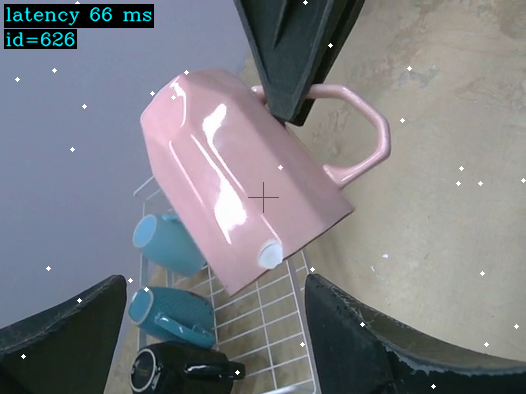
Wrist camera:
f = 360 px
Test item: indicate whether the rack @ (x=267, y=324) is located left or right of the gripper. That's right.
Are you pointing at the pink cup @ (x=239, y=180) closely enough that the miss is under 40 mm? Yes
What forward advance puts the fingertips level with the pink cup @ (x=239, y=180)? That'd be 44 mm.
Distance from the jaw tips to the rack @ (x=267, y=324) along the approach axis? 159 mm from the fingertips.
